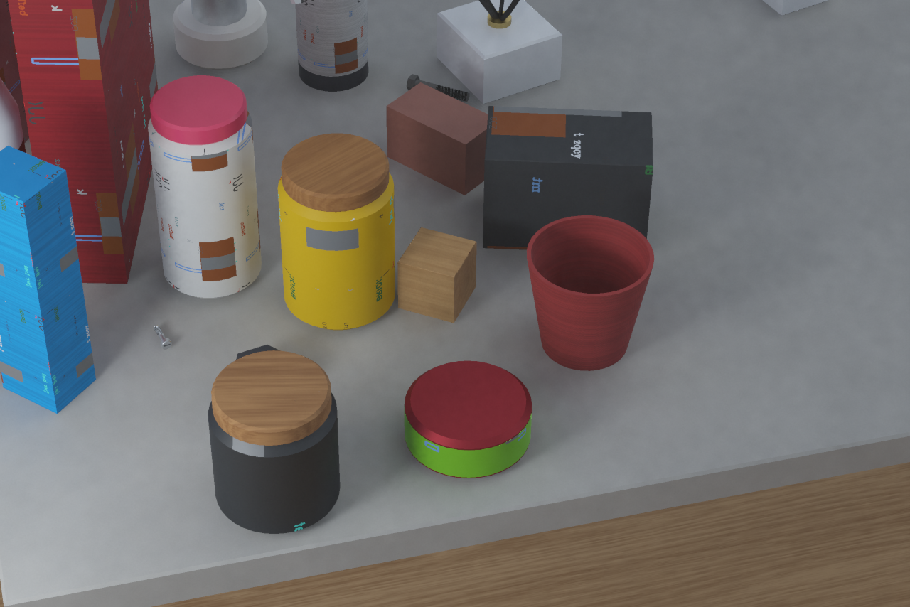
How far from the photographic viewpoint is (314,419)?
49.78 inches

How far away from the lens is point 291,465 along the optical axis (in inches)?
50.05

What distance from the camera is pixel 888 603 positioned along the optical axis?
234.8cm

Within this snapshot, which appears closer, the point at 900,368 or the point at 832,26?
the point at 900,368

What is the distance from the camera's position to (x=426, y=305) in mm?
1472

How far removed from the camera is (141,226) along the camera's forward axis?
155.3cm

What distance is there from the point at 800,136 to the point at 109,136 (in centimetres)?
56.6

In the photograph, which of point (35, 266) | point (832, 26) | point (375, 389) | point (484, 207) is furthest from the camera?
point (832, 26)

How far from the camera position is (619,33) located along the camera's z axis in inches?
69.28

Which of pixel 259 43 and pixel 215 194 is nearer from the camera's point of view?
pixel 215 194

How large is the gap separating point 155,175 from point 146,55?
0.167 m

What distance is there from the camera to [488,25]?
168.1cm

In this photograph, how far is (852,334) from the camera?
1468 millimetres

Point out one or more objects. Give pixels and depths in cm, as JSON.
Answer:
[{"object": "bolt", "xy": [164, 340], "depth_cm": 144.4}, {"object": "block", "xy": [438, 137], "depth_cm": 157.0}]

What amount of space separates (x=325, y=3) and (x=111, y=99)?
0.269m

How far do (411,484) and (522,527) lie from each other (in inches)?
3.08

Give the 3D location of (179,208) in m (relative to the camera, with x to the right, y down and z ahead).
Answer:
(-0.192, -0.066, 1.432)

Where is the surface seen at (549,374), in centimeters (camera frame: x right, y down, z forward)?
(6.6, 5.0, 143.2)
